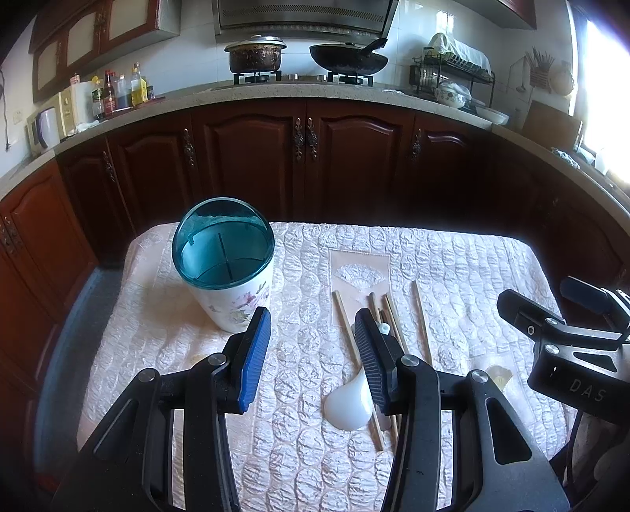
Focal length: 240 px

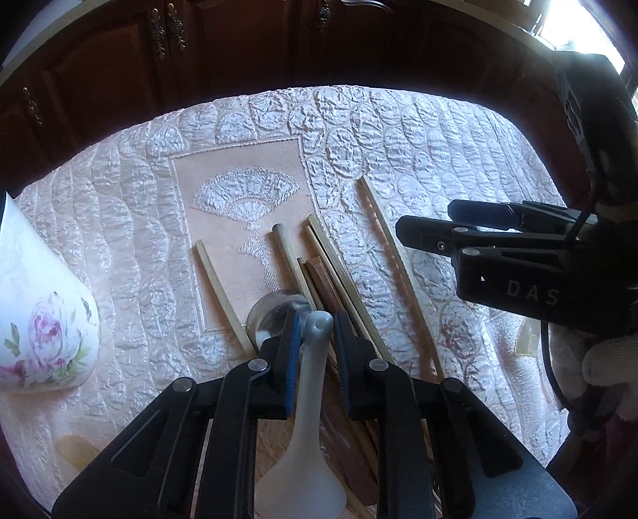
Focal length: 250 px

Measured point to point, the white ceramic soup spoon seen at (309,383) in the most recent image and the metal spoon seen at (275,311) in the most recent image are 5.0 cm apart.
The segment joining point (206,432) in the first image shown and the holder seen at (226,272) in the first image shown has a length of 24.0 cm.
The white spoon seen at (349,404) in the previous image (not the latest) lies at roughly 23.9 cm from the camera.
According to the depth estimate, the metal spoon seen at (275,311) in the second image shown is 14.5 cm from the camera.
